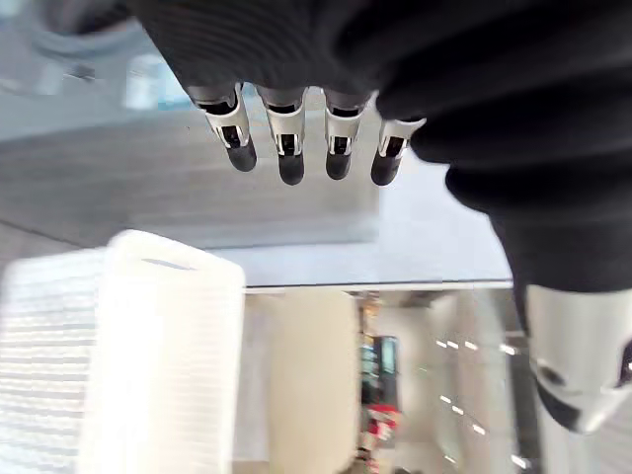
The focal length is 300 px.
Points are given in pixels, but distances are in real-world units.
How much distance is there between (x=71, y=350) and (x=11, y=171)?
319 millimetres

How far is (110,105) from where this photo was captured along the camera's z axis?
1.159ft

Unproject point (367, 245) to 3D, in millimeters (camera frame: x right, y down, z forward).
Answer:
(115, -2, 785)

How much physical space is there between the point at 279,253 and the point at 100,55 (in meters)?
0.540

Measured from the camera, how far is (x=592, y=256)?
65 mm

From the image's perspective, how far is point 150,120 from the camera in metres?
0.327

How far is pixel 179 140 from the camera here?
0.350m

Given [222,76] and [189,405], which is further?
[189,405]

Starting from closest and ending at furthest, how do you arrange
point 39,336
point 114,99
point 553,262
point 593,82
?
1. point 593,82
2. point 553,262
3. point 39,336
4. point 114,99

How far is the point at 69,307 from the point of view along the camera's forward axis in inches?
10.71

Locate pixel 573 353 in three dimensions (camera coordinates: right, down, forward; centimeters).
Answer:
(7.4, 3.2, 8.9)

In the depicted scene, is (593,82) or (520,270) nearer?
(593,82)

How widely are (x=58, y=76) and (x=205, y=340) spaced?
0.418m

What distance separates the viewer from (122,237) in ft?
0.917

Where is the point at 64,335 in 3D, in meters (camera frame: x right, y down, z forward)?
(-0.233, 0.080, 0.266)

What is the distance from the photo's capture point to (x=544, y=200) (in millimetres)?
61

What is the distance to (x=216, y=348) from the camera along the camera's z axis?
451mm

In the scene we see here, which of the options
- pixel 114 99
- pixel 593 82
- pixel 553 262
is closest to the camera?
pixel 593 82

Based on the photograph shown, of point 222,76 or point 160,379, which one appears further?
point 160,379

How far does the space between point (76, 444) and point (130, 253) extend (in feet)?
0.526

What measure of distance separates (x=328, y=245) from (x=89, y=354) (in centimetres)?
59.8

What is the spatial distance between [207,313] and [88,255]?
7.79 inches

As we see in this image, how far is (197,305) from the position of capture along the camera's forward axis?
1.460ft
